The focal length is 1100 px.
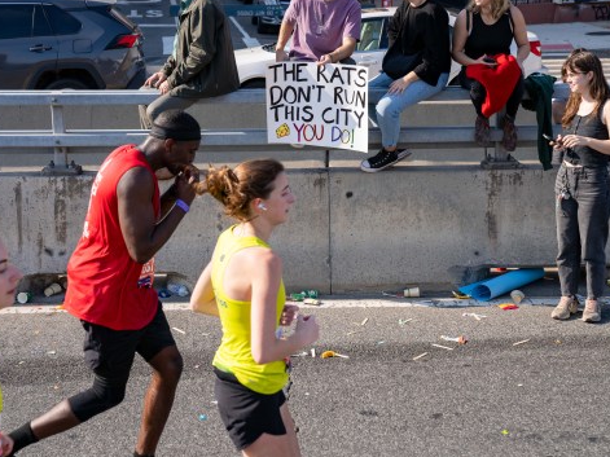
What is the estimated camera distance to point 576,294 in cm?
732

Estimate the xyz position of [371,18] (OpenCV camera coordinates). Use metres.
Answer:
(0.87, -2.76, 14.47)

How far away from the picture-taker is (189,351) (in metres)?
6.69

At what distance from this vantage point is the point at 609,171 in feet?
25.7

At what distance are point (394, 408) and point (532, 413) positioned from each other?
2.38ft

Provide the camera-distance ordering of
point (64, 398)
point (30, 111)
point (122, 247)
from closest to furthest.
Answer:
point (122, 247) → point (64, 398) → point (30, 111)

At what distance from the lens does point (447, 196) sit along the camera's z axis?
308 inches

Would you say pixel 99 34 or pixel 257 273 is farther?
pixel 99 34

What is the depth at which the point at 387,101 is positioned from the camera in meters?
7.69

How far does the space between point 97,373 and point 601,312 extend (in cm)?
381

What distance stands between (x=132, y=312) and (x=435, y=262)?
3.50 metres

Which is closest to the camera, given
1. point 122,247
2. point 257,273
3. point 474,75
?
point 257,273

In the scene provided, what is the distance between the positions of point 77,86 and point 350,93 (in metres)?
8.07

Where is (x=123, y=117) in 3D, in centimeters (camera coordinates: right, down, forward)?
(-152, -93, 919)

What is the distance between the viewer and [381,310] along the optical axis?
7.46 m

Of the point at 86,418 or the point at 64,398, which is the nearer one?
the point at 86,418

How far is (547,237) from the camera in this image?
310 inches

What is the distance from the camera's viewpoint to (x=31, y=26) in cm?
1472

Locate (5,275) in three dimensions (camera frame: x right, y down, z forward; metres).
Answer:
(-0.91, 0.14, 3.35)

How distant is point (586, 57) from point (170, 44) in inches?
786

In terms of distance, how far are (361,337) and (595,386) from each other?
4.92 feet

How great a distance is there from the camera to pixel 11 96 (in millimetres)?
7605

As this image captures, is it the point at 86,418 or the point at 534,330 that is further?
the point at 534,330
